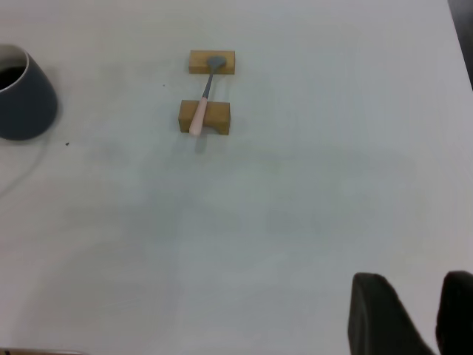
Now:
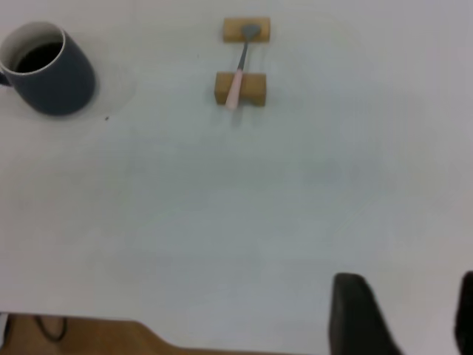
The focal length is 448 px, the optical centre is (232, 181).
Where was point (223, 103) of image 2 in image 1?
[187, 130]
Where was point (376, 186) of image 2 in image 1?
[337, 212]
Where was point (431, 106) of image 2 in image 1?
[389, 137]
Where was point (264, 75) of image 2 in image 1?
[228, 104]
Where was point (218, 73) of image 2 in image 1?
[183, 101]
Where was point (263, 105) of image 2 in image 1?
[227, 133]
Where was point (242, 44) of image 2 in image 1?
[207, 75]
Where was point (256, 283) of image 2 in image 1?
[216, 311]
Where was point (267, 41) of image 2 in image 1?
[232, 73]
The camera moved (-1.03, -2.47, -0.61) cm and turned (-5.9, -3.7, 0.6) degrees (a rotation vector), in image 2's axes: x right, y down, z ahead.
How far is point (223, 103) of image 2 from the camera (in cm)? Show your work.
In image 1: (187, 130)
Lens distortion: small
With the camera's turn undone = (187, 130) rotated by (5.9, 3.7, -0.6) degrees = (215, 83)
Disparity in y = 83 - 103 = -20 px
Pixels from centre = 83 - 181 = -98 px
Depth = (focal length * move down - pixels from centre * move ahead) / disparity = (448 * (-2.47) - (-98) * (-0.61)) / (-20) = (-1106.56 - 59.78) / (-20) = -1166.34 / (-20) = 58.3 cm
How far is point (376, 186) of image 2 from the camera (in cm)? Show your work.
In image 1: (337, 212)
Lens distortion: small
With the camera's turn undone = (337, 212) rotated by (5.9, 3.7, -0.6) degrees = (368, 165)
Disparity in y = 165 - 186 = -21 px
Pixels from centre = 165 - 181 = -16 px
Depth = (focal length * move down - pixels from centre * move ahead) / disparity = (448 * (-2.47) - (-16) * (-0.61)) / (-21) = (-1106.56 - 9.76) / (-21) = -1116.32 / (-21) = 53.2 cm
